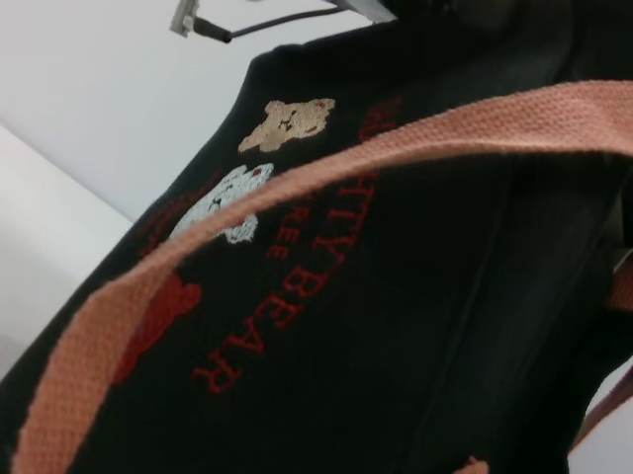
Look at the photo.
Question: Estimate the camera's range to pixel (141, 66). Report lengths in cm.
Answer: 78.7cm

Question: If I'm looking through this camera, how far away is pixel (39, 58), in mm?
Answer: 723mm

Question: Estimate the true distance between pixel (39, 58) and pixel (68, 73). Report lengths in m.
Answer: 0.037m

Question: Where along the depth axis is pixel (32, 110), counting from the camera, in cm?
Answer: 74.9cm

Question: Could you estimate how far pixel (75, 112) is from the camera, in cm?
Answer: 77.7cm

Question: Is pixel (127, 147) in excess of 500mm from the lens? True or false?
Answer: true

